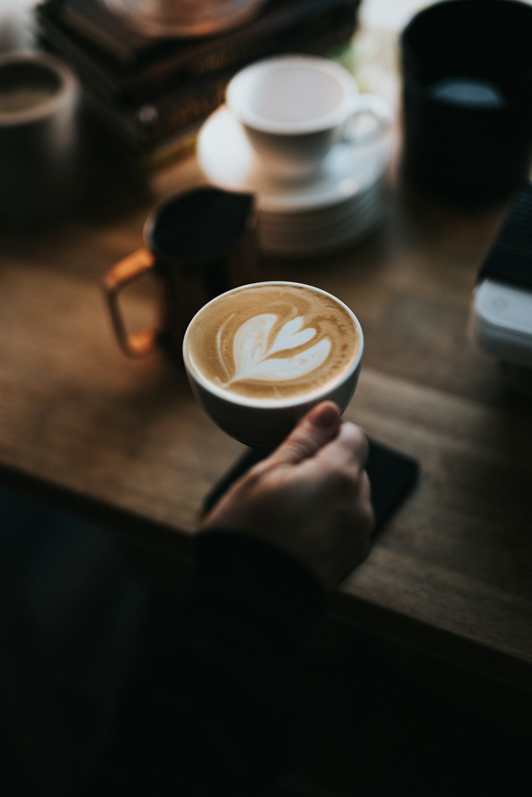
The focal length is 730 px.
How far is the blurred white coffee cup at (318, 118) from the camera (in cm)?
71.0
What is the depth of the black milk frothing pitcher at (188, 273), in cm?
55.6
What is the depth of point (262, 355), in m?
0.379
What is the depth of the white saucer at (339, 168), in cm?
70.4
